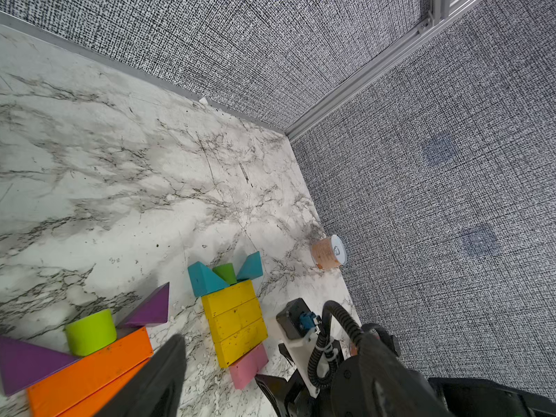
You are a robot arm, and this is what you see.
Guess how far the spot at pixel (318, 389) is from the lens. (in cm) approx. 24.1 centimeters
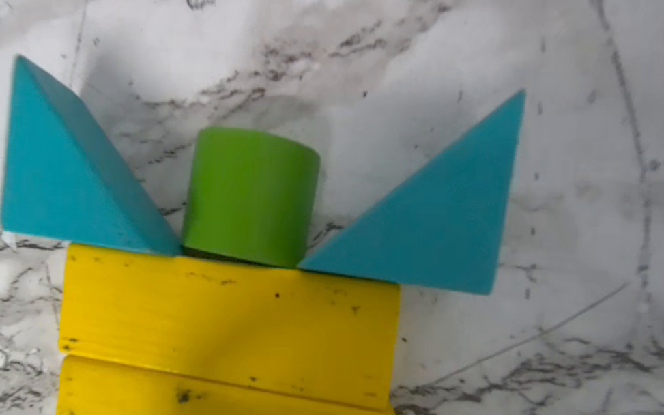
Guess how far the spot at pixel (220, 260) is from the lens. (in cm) approx. 11.8 centimeters
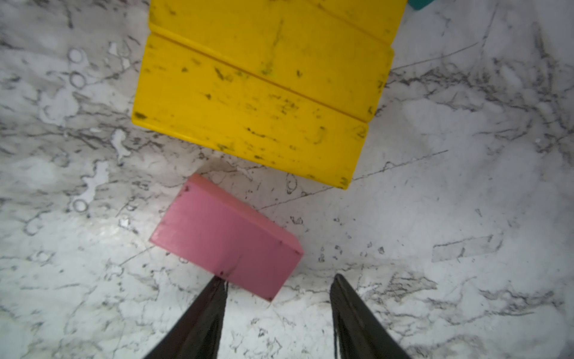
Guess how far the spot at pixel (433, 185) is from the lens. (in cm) approx. 12.0 centimeters
